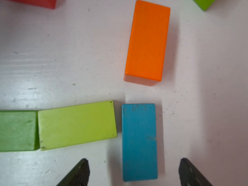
Needed: the hand-frame displacement taking the fingertips to the blue block at (139,141). Report lengths in centimetres. Format: JSON Positive means right and up and forward. -> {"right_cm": 0.2, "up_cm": 0.5, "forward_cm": 1.7}
depth from camera for the orange block at (147,41)
Report lengths in centimetres. Format: JSON -> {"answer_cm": 10.2}
How do I reposition the tool tip sideways and up or down so it's aimed at the light green block at (77,124)? Report lengths in centimetres. Format: JSON Positive means right and up. -> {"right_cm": -4.8, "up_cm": 1.9}
How much should the hand move in the plane at right angles to the fingers to point right at the orange block at (147,41)? Report lengths in centimetres. Format: JSON Positive means right and up. -> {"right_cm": 0.8, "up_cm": 7.6}
Project the fingertip-to-light green block at (77,124) vector onto the approach axis: how long is it? Report lengths in centimetres. Format: JSON -> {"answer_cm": 1.9}
